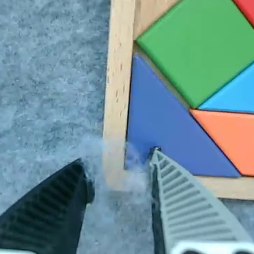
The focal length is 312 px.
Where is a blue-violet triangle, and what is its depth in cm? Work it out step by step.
Pixel: (169, 129)
Edges: (140, 154), (190, 113)
Span in the image = sqrt((190 - 140)**2 + (154 - 113)**2) = 65 px
Real span ~ 2.6 cm
Depth = focal length * real span / span in the image = 312 * 2.6 / 65 = 12.5 cm
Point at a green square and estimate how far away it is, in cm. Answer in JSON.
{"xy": [203, 40], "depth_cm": 11.5}
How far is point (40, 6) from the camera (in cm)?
12.4
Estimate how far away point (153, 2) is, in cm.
11.3
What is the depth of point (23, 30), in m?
0.13
